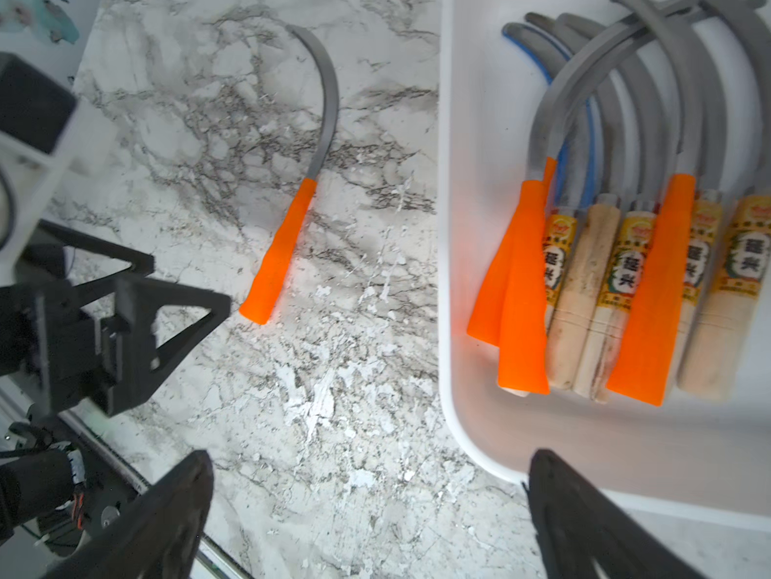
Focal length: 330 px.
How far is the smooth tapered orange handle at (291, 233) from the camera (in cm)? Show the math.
True size ≈ 14.3 cm
Edges: (251, 319), (316, 182)
Apparent size = √((316 - 251)² + (319 - 182)²) = 152 px
Distance = focal length × true size / apparent size = 330 × 14.3 / 152 = 31.0 cm
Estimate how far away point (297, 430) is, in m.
0.324
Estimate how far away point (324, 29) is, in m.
0.344
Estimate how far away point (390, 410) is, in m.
0.297
